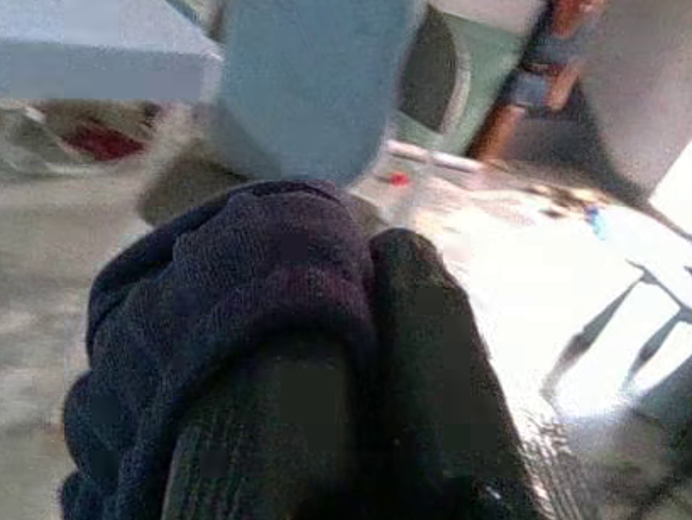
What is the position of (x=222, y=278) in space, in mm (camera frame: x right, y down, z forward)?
(-14, 2, 74)

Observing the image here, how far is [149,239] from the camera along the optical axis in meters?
0.108

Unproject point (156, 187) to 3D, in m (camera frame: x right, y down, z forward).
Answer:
(-0.286, -0.109, 1.005)

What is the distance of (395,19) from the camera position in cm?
105.4

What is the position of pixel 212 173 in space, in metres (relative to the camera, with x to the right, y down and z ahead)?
(-0.221, -0.142, 1.108)

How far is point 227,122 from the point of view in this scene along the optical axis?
1.085 meters

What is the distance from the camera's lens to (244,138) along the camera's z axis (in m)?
1.087

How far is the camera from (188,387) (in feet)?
0.210

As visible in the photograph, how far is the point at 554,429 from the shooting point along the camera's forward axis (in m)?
0.067

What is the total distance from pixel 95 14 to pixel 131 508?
1.651ft

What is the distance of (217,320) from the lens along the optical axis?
6.5 centimetres

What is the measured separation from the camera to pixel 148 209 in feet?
3.098

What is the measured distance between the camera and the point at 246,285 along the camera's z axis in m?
0.070
